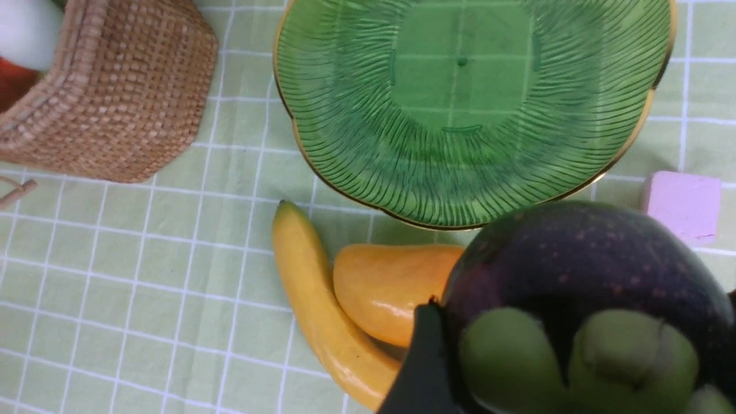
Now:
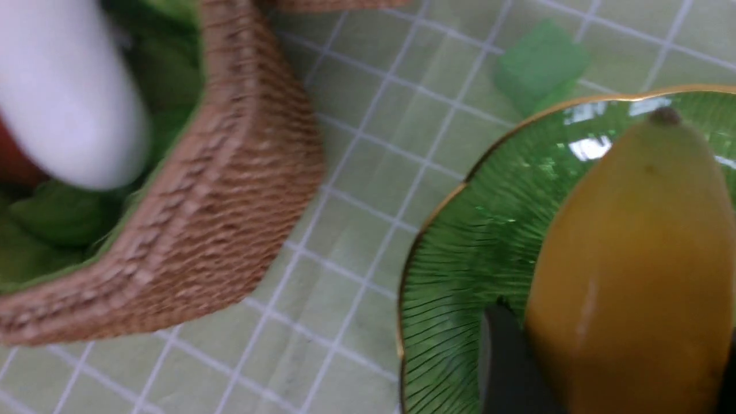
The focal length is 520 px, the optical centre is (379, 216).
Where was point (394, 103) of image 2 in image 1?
out of view
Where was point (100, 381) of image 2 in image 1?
[112, 231]
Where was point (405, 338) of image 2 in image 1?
[286, 101]
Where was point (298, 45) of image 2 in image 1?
out of view
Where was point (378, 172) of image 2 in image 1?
[260, 21]
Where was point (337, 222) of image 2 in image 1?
[241, 66]
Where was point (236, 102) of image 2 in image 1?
out of view
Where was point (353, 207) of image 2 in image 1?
[250, 51]
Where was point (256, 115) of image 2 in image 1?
out of view
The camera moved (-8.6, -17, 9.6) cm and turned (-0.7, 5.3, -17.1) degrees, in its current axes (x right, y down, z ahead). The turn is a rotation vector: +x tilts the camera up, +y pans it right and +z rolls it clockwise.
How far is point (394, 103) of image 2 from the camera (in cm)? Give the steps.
Match in image 1: out of view, so can't triangulate
Estimated depth ≈ 34.3 cm
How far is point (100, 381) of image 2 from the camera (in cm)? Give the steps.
Match in image 1: (112, 231)
Lens distortion: small
With the camera's turn undone = (112, 231) rotated by (0.7, -5.3, 17.1) degrees = (57, 134)
Parallax in y = 134 - 381 = -247 px
Pixels from centre = 134 - 216 = -82 px
Depth = (focal length · move down - pixels from centre · move ahead) / parallax = (520 · (-17) - (-82) · 9.6) / (-247) = (-8840 - (-787.2)) / (-247) = -8052.8 / (-247) = 32.6 cm
